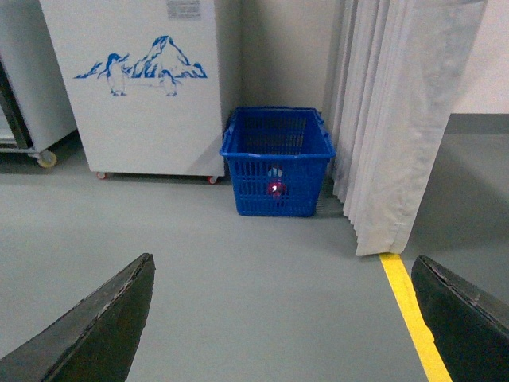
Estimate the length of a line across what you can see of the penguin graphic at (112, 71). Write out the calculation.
Real size ~ 12.0 cm
Edges: (111, 94), (114, 53)
Size in the image = sqrt((114 - 111)**2 + (94 - 53)**2) = 41 px
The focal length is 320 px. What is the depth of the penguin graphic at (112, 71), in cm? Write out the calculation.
Distance = focal length * real size / size in the image = 320 * 12.0 / 41 = 93.7 cm
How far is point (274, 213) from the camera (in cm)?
101.7
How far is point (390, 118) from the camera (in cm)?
65.4
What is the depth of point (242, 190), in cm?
97.0
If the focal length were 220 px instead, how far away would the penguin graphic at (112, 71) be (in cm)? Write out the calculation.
Distance = focal length * real size / size in the image = 220 * 12.0 / 41 = 64.4 cm
